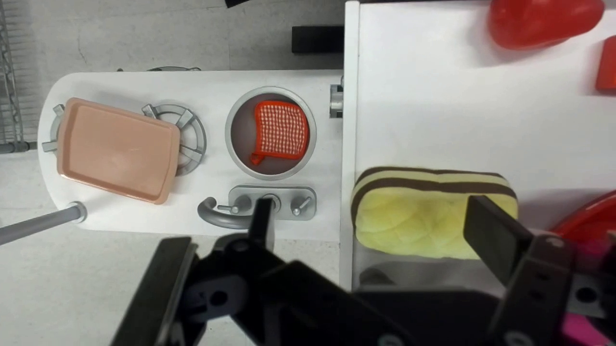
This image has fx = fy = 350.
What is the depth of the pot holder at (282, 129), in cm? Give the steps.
Real span ~ 10.3 cm
Edges: (279, 157), (283, 102)
Span in the image = sqrt((283 - 279)**2 + (157 - 102)**2) = 55 px
Depth = focal length * real span / span in the image = 350 * 10.3 / 55 = 65.5 cm
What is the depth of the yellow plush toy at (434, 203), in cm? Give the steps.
Real span ~ 5.0 cm
Edges: (431, 258), (437, 169)
Span in the image = sqrt((437 - 431)**2 + (258 - 169)**2) = 89 px
Depth = focal length * real span / span in the image = 350 * 5.0 / 89 = 19.7 cm
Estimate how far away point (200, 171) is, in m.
0.641
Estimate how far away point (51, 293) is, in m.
1.220
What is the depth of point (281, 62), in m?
1.012
